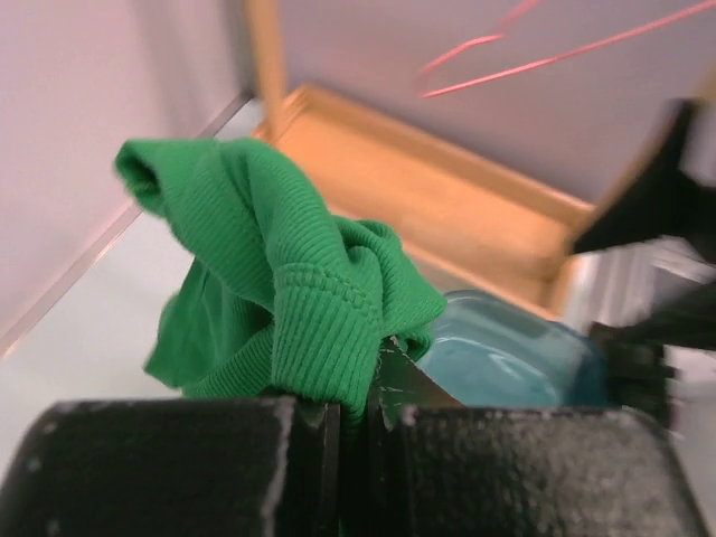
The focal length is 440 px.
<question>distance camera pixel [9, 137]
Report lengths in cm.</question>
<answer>It's about 51.6 centimeters away.</answer>
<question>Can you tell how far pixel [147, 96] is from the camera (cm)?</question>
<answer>Estimated at 68.0 centimeters.</answer>
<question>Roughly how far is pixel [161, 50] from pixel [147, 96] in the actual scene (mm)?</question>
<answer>The distance is about 73 millimeters.</answer>
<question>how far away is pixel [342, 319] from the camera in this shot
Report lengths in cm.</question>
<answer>Its depth is about 8.7 centimeters.</answer>
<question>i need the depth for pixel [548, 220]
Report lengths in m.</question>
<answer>It's roughly 0.753 meters from the lens.</answer>
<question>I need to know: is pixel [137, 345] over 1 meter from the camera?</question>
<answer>no</answer>
